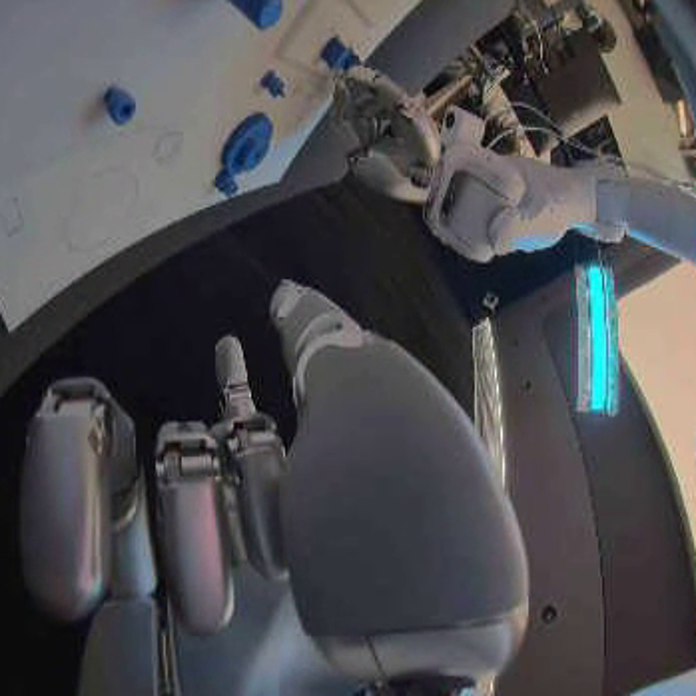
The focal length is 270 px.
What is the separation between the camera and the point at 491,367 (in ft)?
7.144

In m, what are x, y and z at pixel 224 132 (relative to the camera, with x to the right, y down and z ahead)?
(-0.105, -0.163, 0.204)

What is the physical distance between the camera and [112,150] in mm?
111

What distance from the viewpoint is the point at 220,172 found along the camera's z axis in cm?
24.7

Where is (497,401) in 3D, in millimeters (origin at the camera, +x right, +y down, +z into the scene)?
(1179, 300, 1935)

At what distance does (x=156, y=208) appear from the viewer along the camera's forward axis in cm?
19.6

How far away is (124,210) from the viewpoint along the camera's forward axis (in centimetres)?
15.8

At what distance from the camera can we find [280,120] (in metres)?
0.265

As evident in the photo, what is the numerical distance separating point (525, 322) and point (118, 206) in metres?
2.783

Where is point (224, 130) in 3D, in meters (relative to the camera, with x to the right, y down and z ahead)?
(-0.104, -0.164, 0.202)

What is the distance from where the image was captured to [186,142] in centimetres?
17.1

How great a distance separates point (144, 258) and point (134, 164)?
0.146 metres

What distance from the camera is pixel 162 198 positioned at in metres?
0.194

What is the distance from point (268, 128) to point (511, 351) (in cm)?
243.5

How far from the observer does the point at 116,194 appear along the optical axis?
13.8cm
